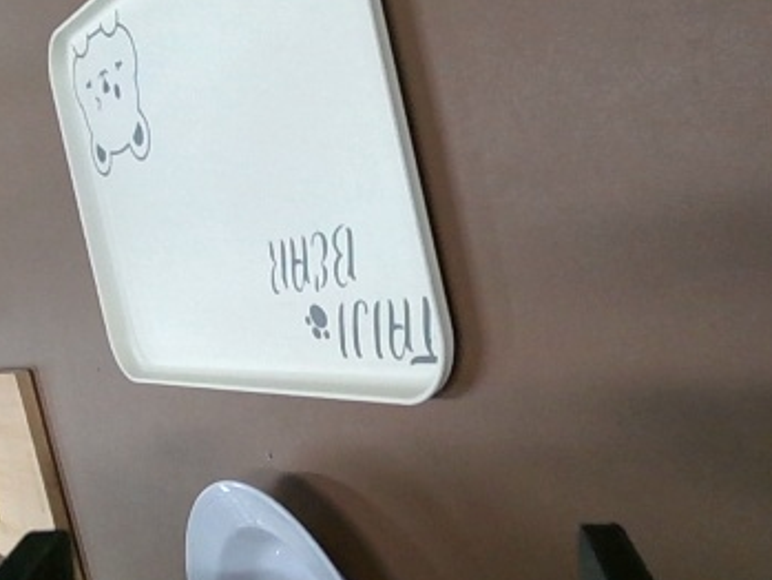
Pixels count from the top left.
Q: Across and up/down, how far is the plate at [226, 89] from where the TCP is pointing, in centimeters?
A: Left 7.5 cm and up 9.9 cm
Q: What distance along the pointing axis separates the jaws from the plate at [226, 89], in centimeters?
A: 32.9 cm
